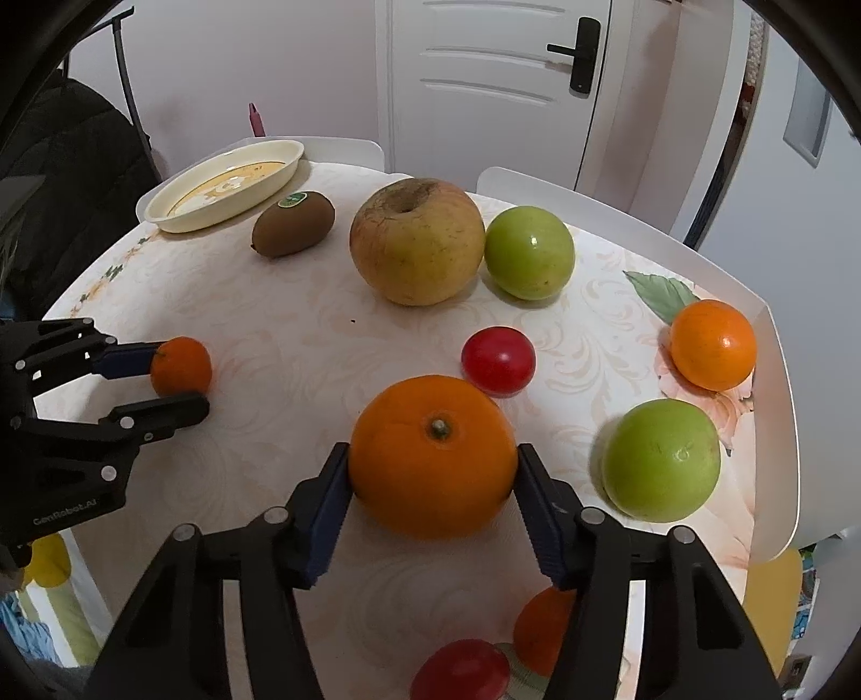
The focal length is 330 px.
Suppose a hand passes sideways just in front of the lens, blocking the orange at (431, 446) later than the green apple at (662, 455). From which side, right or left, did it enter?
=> right
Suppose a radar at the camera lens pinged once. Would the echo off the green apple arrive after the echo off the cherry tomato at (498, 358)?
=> no
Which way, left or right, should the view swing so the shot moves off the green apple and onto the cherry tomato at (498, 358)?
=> left
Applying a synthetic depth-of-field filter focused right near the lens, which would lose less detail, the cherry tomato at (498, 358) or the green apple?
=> the green apple
